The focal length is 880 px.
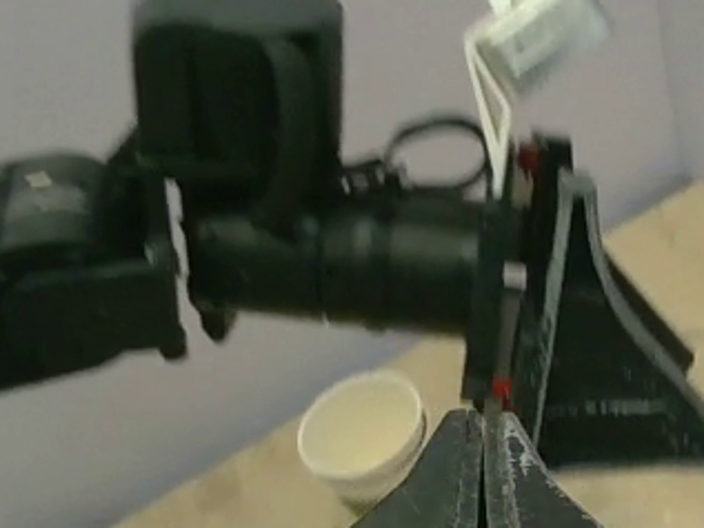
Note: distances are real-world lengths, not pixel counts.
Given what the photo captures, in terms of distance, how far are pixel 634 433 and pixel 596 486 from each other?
1.195ft

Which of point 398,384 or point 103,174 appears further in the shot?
point 398,384

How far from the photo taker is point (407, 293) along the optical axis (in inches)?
12.47

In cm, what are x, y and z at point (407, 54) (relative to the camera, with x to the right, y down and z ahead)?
(4.8, -17.0, 72.6)

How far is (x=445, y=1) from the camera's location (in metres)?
0.716

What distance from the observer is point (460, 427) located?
0.132 meters

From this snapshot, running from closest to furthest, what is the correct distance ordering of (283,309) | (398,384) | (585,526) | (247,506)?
(585,526), (283,309), (398,384), (247,506)

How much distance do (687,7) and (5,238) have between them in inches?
25.31

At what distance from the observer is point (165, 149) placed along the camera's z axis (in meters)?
0.309

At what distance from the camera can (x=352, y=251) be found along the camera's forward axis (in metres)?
0.316

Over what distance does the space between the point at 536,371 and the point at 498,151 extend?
76 mm

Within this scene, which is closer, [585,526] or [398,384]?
[585,526]

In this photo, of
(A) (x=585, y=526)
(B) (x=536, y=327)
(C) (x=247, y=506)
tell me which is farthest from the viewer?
(C) (x=247, y=506)

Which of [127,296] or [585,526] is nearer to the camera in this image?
[585,526]

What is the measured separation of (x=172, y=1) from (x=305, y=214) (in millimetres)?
80

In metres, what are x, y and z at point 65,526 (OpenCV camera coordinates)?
(-0.255, 0.239, 0.821)

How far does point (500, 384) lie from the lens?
1.009 feet

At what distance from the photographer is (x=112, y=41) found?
647 mm

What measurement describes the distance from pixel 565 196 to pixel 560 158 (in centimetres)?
10.5

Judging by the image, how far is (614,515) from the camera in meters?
0.600

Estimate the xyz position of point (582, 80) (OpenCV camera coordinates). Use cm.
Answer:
(21.4, -16.9, 79.6)

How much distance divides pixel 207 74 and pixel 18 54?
1.274ft

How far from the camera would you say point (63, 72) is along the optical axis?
64.6 centimetres
